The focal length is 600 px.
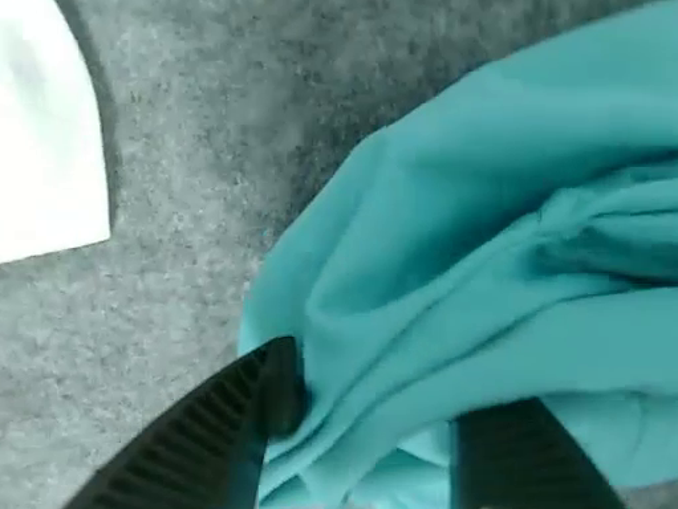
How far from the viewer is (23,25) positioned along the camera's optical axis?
13.1 centimetres

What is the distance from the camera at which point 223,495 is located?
3.49 inches

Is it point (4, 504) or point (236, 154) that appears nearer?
point (236, 154)

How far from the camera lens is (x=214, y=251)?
6.31 inches

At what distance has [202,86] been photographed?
0.144 metres

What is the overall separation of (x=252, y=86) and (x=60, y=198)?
0.178 ft

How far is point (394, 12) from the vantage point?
5.57 inches

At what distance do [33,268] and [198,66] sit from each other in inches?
2.81

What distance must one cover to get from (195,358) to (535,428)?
0.347 feet

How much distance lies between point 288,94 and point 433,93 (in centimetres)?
3.6

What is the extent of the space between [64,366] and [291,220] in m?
0.081

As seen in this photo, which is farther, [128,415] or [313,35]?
[128,415]

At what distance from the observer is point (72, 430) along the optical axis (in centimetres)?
18.4

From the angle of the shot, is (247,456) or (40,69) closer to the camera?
(247,456)

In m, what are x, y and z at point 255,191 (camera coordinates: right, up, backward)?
(-0.022, 0.016, -0.155)

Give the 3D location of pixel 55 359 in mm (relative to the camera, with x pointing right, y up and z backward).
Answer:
(-82, -31, -174)

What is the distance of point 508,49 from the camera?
0.145 m

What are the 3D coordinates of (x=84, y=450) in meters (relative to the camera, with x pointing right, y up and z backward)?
(-0.079, -0.061, -0.187)

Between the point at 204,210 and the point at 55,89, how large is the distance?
0.144 ft

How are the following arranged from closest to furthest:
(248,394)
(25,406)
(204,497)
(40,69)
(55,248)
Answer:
(204,497), (248,394), (40,69), (55,248), (25,406)

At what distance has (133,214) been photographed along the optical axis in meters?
0.156

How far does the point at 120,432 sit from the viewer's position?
0.184 metres

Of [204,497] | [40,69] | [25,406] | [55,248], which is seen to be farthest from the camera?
[25,406]
